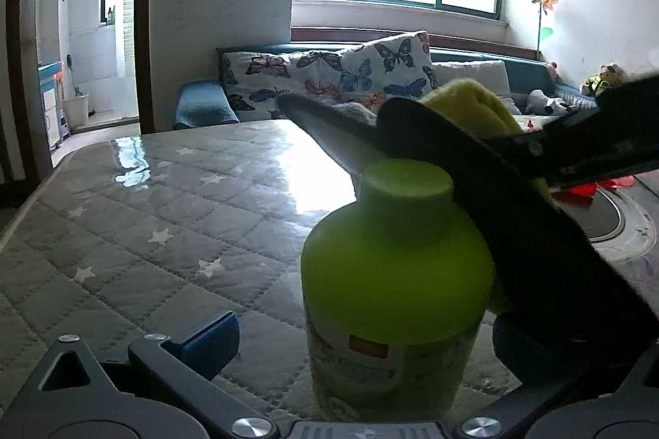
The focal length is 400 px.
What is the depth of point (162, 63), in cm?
163.3
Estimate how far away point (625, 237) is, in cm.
32.9
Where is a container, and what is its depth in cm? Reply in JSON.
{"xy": [392, 254], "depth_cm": 10.4}
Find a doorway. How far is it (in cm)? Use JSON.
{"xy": [89, 4], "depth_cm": 275.0}
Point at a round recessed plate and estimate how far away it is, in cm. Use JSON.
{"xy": [615, 216], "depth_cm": 37.4}
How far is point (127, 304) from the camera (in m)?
0.21
